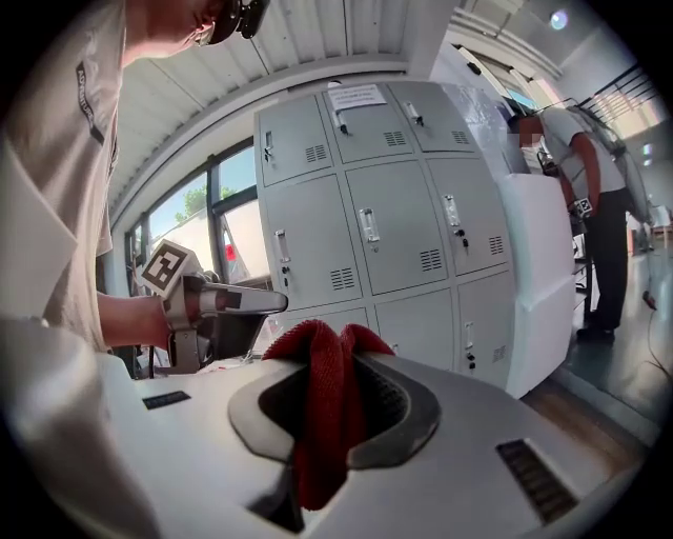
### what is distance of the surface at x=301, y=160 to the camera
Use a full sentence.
The camera is separated from the surface at x=301, y=160 by 0.497 m.

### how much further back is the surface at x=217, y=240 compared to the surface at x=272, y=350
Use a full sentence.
Relative to the surface at x=272, y=350, the surface at x=217, y=240 is further back by 1.230 m.

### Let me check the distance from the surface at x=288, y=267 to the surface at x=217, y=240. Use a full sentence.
Measured in 3D, the distance from the surface at x=288, y=267 to the surface at x=217, y=240 is 1.321 m.

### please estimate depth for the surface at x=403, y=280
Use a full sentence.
The camera is separated from the surface at x=403, y=280 by 0.481 m.

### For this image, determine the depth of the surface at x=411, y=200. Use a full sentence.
In this image, the depth of the surface at x=411, y=200 is roughly 0.468 m.

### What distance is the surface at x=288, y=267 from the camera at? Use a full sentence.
The z-distance from the camera to the surface at x=288, y=267 is 0.515 m.

